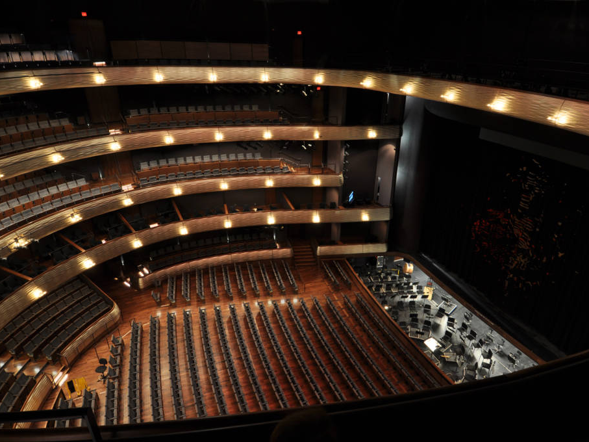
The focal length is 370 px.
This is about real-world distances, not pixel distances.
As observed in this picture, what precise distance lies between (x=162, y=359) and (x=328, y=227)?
377 inches

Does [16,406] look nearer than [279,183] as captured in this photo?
Yes

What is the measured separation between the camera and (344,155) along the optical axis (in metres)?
16.0

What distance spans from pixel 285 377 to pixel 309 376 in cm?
76

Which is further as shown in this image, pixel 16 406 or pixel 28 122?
pixel 28 122

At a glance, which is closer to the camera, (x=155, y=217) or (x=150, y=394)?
(x=150, y=394)

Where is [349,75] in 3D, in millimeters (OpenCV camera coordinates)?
(1972, -5267, 13499)

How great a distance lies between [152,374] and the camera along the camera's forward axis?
985cm

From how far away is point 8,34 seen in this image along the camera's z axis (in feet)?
39.1

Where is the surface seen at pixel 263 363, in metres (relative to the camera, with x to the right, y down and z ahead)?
(-0.87, 4.05, 10.63)

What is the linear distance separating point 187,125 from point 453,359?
41.5 feet

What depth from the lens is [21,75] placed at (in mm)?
10375

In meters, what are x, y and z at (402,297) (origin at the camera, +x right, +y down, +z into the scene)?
(4.21, 2.98, 14.58)

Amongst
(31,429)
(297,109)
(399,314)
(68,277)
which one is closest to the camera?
(31,429)

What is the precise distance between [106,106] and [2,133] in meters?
3.66

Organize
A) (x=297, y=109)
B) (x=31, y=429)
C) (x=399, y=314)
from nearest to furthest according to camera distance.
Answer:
(x=31, y=429) < (x=399, y=314) < (x=297, y=109)

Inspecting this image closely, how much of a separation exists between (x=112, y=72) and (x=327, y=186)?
30.2 feet

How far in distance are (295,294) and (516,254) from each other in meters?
7.50

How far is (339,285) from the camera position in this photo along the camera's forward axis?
14.8m

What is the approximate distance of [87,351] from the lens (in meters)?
11.0

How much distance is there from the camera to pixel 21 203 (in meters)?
11.1

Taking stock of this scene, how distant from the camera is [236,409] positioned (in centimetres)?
947

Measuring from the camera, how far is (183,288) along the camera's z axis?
13.9m
